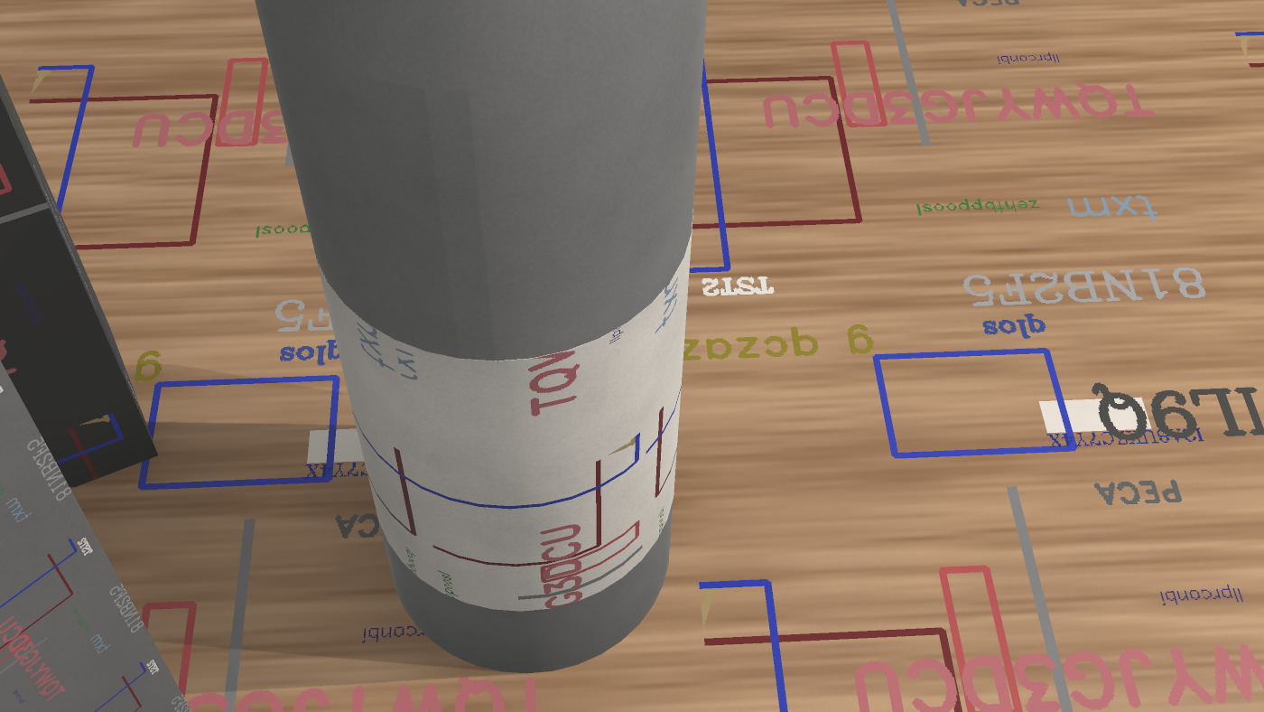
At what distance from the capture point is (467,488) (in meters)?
0.359

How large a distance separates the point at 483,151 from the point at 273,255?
0.950 ft

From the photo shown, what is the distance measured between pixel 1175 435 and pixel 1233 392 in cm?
3.0

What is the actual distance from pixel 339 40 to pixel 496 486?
5.26 inches

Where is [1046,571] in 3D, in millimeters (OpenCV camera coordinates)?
(130, 67, 463)

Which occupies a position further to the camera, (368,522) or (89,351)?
(368,522)

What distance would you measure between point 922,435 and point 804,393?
0.136 feet

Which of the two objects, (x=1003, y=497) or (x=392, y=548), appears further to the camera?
(x=1003, y=497)

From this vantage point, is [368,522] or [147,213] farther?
[147,213]

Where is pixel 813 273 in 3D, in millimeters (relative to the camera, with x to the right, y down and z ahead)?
(66, -30, 535)

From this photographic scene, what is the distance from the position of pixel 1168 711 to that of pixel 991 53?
28.6cm

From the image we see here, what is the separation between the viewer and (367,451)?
382 mm

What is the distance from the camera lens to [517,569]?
389 mm

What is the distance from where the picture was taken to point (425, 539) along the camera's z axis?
15.37 inches

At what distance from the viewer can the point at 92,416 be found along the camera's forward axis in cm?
45.5

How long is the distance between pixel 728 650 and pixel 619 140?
21.5cm

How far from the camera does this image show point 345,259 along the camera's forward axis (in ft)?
1.012

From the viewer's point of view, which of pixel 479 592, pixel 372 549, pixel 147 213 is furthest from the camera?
pixel 147 213

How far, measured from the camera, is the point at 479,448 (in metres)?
0.344

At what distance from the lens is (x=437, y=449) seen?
0.349m

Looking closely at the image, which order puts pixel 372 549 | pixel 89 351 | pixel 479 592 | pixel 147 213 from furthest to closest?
1. pixel 147 213
2. pixel 372 549
3. pixel 89 351
4. pixel 479 592

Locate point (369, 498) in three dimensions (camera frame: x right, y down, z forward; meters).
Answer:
(-0.084, 0.046, 0.476)

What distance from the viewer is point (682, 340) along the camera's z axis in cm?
36.6
